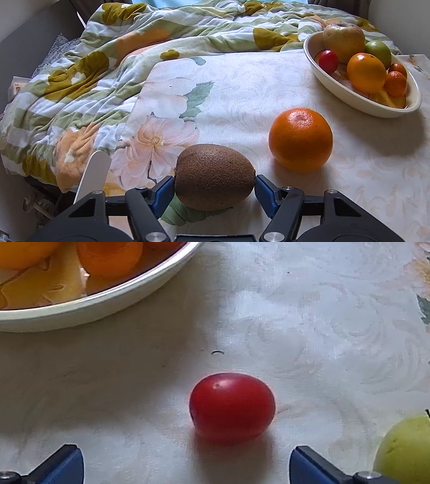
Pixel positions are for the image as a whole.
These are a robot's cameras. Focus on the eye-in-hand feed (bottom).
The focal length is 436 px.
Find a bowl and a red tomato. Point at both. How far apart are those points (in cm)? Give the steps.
Bowl: pixel (38, 321), depth ~ 17.4 cm
Red tomato: pixel (231, 407), depth ~ 16.2 cm
Gap across the image ~ 8.5 cm
Depth gap = 17.4 - 16.2 = 1.2 cm
Total distance = sqrt(gap across the image**2 + depth gap**2) = sqrt(8.5**2 + 1.2**2) = 8.6 cm
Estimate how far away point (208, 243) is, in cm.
24.8
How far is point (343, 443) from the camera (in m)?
0.17
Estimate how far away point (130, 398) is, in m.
0.19
